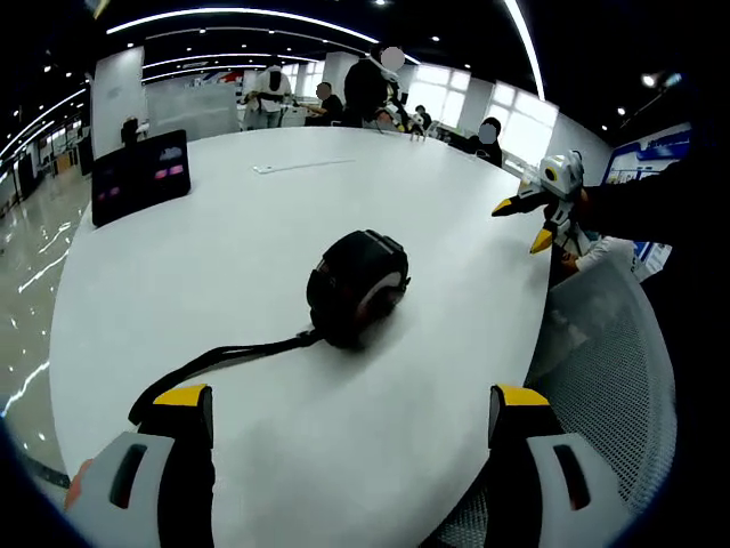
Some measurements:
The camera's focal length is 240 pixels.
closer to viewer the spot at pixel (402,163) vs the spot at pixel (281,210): the spot at pixel (281,210)
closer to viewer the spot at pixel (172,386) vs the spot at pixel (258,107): the spot at pixel (172,386)
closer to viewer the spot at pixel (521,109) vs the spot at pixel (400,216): the spot at pixel (400,216)
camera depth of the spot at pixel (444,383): 20 centimetres
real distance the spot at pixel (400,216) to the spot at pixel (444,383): 31 centimetres
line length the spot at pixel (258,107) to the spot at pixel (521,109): 519 centimetres
